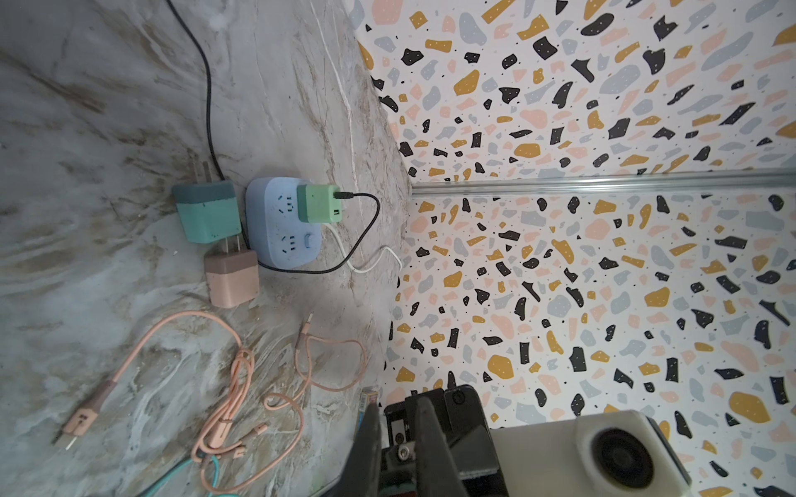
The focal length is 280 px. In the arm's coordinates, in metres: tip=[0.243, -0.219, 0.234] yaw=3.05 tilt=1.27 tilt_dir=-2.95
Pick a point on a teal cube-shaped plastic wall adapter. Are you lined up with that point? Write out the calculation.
Teal cube-shaped plastic wall adapter: pixel (205, 201)
Where the gripper would land if lowered vertically: (33, 329)
Offset right in the picture ≈ 0.094 m
Offset up in the picture ≈ 0.067 m
Picture right, in the arm's axes = (cos(yaw), sin(yaw)) = (cos(3.05), sin(3.05)) = (-0.996, 0.091)
Picture up, in the arm's axes = (-sin(yaw), cos(yaw)) = (-0.091, -0.996)
Move = offset right × picture right + offset up × picture up = 0.094 × (-0.996, 0.091) + 0.067 × (-0.091, -0.996) = (-0.100, -0.058) m
New position = tip + move = (0.243, -0.219) + (-0.100, -0.058) = (0.143, -0.277) m
Distance to move = √((-0.100)² + (-0.058)²) = 0.116 m
Lined up (within 0.02 m)? 0.116 ≥ 0.02, so no
